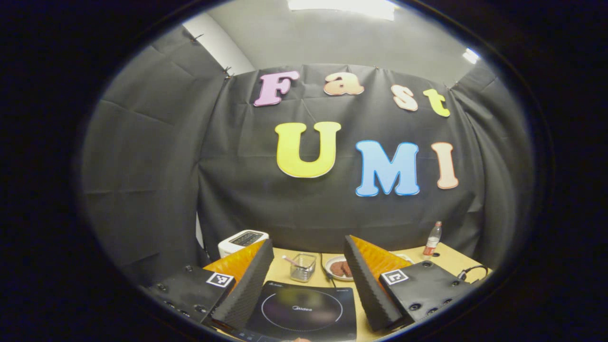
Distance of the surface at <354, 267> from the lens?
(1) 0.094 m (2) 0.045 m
(1) 0.094 m

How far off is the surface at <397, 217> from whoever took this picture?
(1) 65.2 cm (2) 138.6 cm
(1) 65.2 cm

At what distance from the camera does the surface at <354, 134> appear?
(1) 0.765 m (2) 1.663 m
(1) 0.765 m

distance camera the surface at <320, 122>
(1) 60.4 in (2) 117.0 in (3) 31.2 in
(3) 31.2 in

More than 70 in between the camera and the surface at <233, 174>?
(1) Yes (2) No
(2) No

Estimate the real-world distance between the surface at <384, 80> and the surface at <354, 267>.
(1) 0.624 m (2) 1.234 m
(2) 1.234 m

